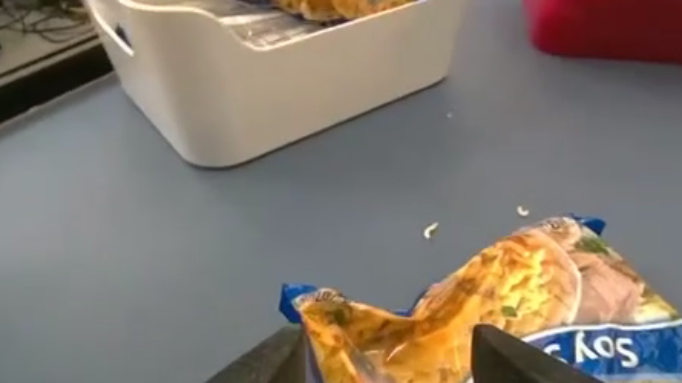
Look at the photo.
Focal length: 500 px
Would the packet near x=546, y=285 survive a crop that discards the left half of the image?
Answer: Yes
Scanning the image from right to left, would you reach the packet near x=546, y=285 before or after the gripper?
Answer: Before
